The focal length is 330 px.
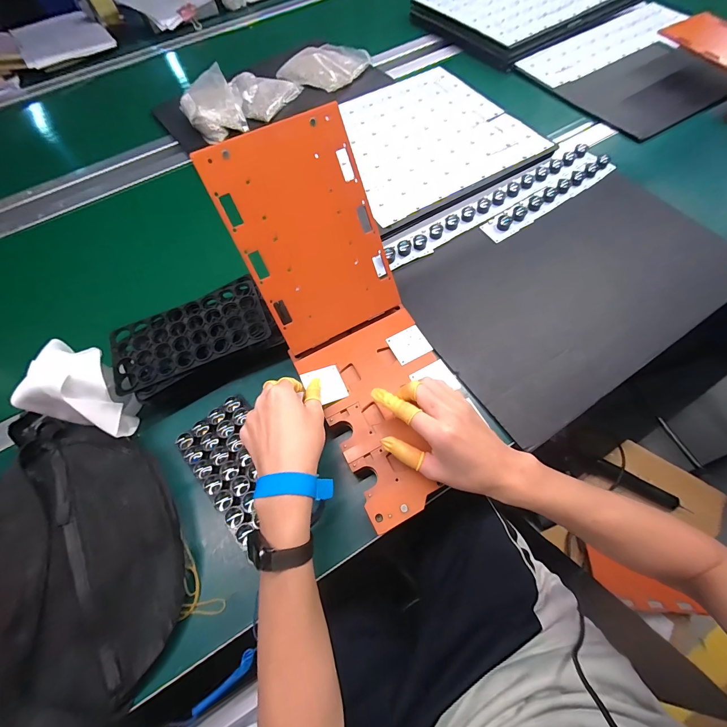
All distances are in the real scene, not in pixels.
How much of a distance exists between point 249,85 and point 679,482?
139.8cm

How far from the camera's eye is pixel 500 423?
1.354 ft

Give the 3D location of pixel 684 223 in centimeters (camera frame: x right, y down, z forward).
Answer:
(51.7, -22.6, 53.3)

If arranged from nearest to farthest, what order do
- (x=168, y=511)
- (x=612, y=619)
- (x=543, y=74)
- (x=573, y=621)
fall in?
(x=168, y=511) → (x=573, y=621) → (x=612, y=619) → (x=543, y=74)

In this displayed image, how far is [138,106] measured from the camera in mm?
1002

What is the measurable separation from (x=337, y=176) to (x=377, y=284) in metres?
0.132

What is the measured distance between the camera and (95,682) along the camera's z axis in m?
0.313

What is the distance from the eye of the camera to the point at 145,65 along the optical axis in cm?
95.9

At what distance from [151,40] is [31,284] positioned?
781mm

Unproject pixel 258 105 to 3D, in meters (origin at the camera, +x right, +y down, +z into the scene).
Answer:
(-0.230, -0.563, 0.722)

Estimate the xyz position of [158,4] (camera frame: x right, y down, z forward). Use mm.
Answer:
(-602, -1054, 973)

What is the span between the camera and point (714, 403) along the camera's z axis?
107.8 centimetres

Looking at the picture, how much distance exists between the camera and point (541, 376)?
427mm

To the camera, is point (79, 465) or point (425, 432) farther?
point (79, 465)

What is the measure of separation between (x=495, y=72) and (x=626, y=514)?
932 mm

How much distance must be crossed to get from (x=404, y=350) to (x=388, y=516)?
7.84 inches

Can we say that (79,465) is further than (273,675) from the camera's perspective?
Yes

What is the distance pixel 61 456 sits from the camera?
384 mm

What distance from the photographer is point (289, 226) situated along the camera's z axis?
370 millimetres

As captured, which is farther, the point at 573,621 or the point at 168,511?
the point at 573,621

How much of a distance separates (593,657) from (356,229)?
585mm

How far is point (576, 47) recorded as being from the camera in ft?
2.532

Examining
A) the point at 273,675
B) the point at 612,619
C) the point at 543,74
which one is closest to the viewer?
the point at 273,675
